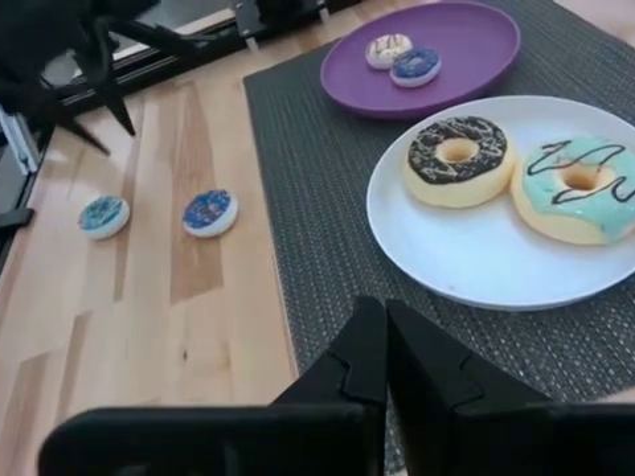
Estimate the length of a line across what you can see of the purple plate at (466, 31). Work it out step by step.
Physical span ~ 19.1 cm
Edge pixels: (330, 94), (515, 23)
Span in the image = sqrt((515 - 330)**2 + (94 - 23)**2) = 198 px
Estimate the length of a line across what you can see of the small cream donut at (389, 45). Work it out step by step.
Physical span ~ 5.0 cm
Edge pixels: (369, 65), (402, 34)
Span in the image = sqrt((402 - 369)**2 + (65 - 34)**2) = 45 px
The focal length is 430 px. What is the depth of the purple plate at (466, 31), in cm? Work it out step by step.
Depth = focal length * physical span / span in the image = 430 * 19.1 / 198 = 41.5 cm
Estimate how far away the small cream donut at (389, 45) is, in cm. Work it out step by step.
Depth = focal length * physical span / span in the image = 430 * 5.0 / 45 = 47.8 cm
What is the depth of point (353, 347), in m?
0.08
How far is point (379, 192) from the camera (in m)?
0.33
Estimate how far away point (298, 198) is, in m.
0.38
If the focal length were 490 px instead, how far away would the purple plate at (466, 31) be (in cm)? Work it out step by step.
Depth = focal length * physical span / span in the image = 490 * 19.1 / 198 = 47.3 cm
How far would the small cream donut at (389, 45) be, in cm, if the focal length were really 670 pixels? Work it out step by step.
Depth = focal length * physical span / span in the image = 670 * 5.0 / 45 = 74.4 cm
